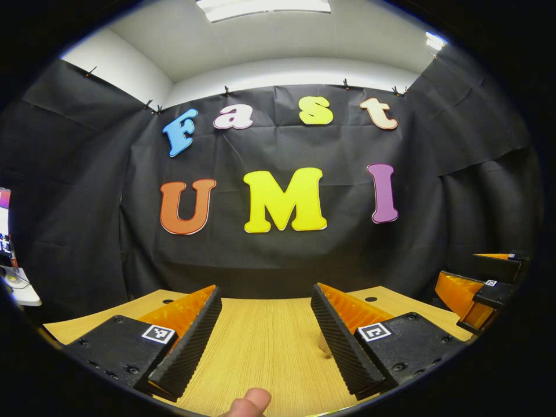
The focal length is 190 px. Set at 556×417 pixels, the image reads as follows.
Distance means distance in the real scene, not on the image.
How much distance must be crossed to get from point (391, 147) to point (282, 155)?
380mm

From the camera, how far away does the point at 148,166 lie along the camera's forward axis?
23.30 inches

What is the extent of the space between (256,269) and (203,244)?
191 millimetres

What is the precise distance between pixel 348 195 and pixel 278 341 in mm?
463

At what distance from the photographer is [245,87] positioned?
2.321 feet

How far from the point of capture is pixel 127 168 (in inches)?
22.79

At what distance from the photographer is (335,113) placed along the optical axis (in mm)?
539

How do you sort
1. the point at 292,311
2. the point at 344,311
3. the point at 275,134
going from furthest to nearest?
1. the point at 275,134
2. the point at 292,311
3. the point at 344,311

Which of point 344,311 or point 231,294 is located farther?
point 231,294

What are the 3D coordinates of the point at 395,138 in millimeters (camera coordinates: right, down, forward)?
(420, -284, 515)

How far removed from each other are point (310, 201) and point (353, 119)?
36.4 centimetres

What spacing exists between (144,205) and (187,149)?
0.960 feet

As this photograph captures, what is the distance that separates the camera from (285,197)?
52.3 centimetres

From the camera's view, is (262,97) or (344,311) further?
(262,97)

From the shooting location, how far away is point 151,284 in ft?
1.731

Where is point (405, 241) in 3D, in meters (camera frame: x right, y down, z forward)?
(0.419, 0.119, 0.491)

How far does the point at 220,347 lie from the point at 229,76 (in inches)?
49.92

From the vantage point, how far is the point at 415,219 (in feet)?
1.598

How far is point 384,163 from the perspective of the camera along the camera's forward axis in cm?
51.7

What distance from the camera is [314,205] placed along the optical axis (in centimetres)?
51.6

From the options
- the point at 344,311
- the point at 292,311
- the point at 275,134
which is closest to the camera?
the point at 344,311

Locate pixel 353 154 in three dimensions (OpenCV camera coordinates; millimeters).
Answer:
(238, -193, 524)
